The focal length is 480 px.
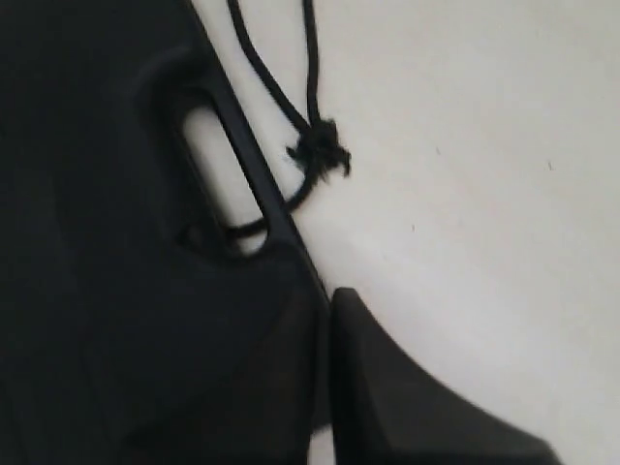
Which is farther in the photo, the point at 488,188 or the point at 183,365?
the point at 488,188

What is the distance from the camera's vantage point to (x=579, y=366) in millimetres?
287

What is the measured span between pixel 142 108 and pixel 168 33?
0.138 ft

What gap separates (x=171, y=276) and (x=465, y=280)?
0.568 ft

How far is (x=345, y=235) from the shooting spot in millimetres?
297

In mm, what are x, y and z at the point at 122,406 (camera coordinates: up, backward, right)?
(-93, -234, -91)

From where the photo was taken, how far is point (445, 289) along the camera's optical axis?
0.293 m

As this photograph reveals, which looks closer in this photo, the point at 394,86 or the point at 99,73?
the point at 99,73

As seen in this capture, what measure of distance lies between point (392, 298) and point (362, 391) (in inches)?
8.93

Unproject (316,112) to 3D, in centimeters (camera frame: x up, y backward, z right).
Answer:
(6.3, -29.7, 0.4)

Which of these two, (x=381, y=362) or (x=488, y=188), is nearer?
(x=381, y=362)

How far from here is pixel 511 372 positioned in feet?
0.942

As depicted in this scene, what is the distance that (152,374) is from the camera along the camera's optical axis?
23.5cm

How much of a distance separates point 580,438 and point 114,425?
0.260m

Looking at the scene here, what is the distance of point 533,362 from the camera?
288 millimetres

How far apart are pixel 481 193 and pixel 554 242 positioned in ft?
0.173

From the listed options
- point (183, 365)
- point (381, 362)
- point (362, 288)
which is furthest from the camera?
point (362, 288)

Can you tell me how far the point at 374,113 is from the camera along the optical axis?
30.6 centimetres

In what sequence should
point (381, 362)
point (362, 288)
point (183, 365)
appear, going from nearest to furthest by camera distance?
point (381, 362) → point (183, 365) → point (362, 288)

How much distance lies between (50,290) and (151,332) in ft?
0.180

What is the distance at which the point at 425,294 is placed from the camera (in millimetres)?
292

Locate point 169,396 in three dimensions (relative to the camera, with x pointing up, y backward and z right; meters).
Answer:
(-0.089, -0.235, -0.068)

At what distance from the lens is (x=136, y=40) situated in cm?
25.2
